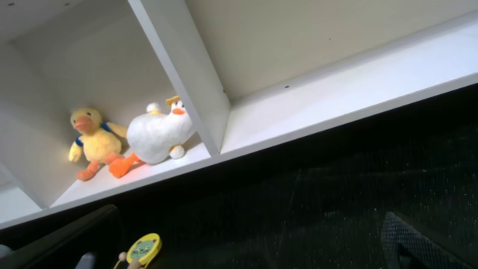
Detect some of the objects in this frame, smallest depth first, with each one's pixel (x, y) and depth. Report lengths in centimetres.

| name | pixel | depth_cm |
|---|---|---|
| yellow toy drum | [146, 248] | 34.4 |
| white plush duck | [153, 136] | 34.8 |
| yellow plush duck | [97, 140] | 44.6 |

